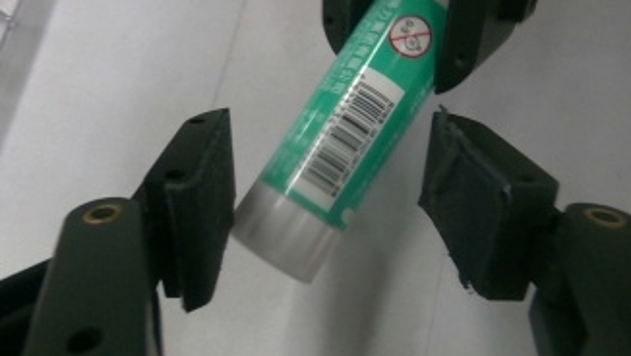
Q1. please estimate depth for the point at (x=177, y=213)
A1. The depth is 2.9 inches.

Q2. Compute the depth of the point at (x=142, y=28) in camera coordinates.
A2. 7.1 inches or so.

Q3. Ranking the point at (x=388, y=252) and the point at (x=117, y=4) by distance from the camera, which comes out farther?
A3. Probably the point at (x=117, y=4).

